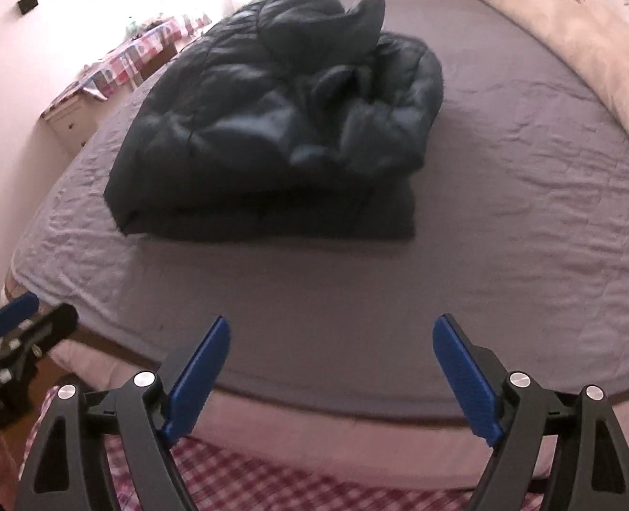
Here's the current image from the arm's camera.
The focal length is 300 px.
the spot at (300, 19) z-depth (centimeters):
14
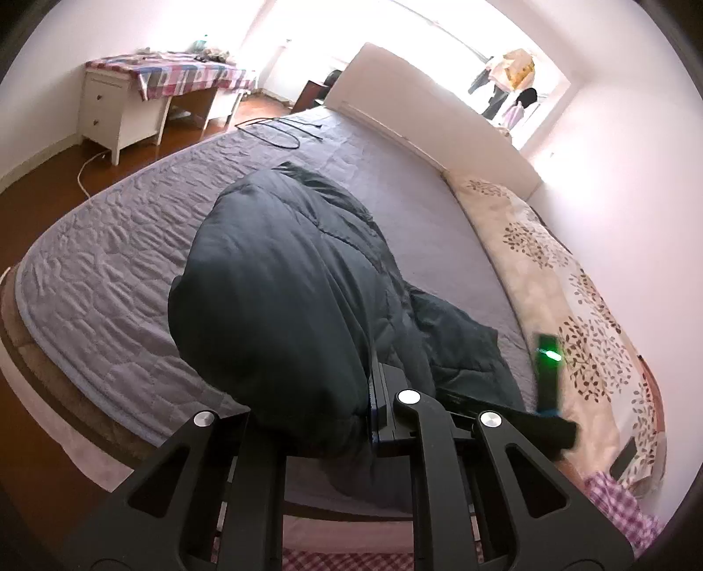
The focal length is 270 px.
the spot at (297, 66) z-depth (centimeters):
248
